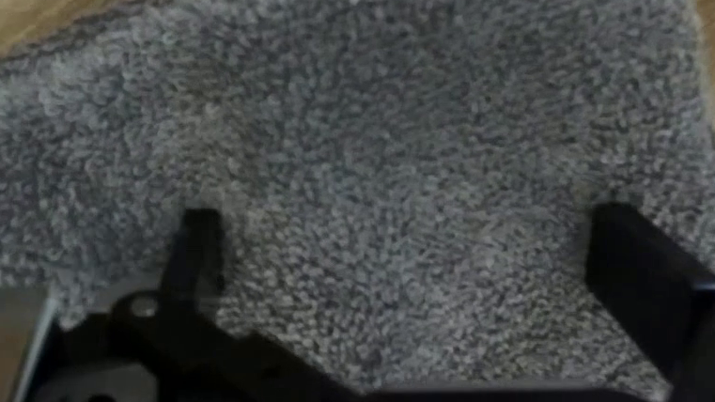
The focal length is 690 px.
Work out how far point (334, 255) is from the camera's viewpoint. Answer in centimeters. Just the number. 16.2
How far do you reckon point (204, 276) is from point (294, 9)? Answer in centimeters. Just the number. 5.8
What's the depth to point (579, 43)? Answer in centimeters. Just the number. 15.6
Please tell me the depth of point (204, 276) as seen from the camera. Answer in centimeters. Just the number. 12.9
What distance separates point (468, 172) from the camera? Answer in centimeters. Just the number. 16.1
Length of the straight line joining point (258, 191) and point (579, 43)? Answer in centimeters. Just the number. 7.8
